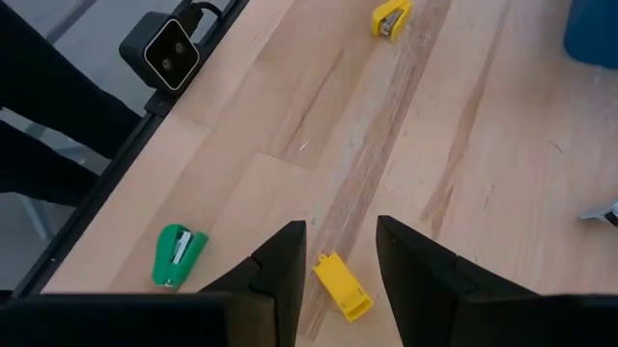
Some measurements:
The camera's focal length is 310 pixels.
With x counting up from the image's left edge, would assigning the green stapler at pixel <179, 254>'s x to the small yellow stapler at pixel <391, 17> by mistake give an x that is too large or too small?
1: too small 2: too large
1
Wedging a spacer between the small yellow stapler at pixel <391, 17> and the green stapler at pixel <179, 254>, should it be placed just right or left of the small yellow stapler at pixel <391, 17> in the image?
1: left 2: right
1
